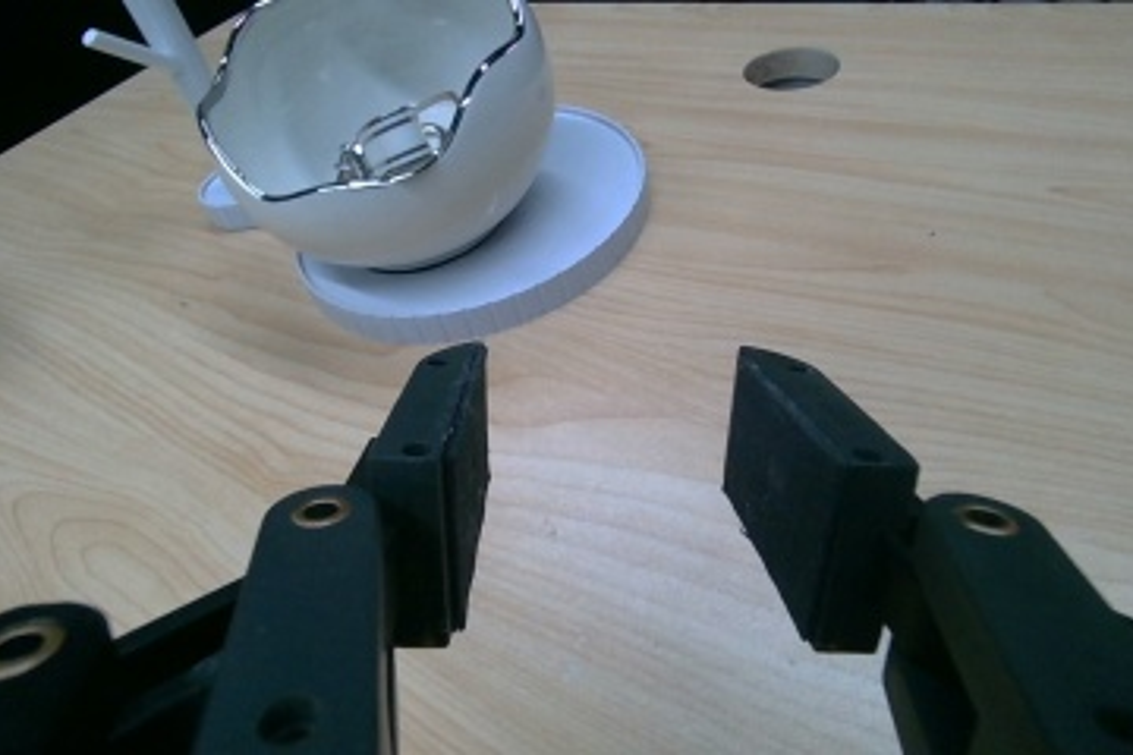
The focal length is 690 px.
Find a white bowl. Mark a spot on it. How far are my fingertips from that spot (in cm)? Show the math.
Where the fingertips would meet: pixel (606, 417), depth ≈ 11.2 cm
White bowl: pixel (376, 111), depth ≈ 32.8 cm
Forward = object depth − fingertip depth = 32.8 − 11.2 = 21.6 cm
Right of the fingertips ≈ -9.4 cm
Down from the fingertips ≈ -13.4 cm
Total distance = √(forward² + right² + down²) = √(21.6² + (-9.4)² + (-13.4)²) = 27.1 cm
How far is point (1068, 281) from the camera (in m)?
0.233
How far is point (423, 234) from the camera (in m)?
0.253
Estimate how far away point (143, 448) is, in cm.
27.1
